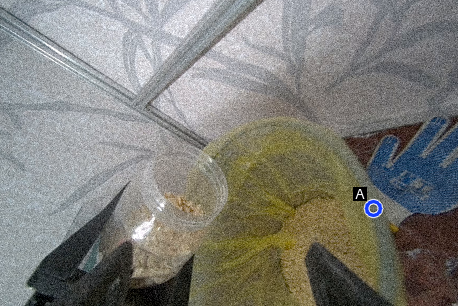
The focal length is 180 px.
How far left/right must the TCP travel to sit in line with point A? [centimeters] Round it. 11 to the right
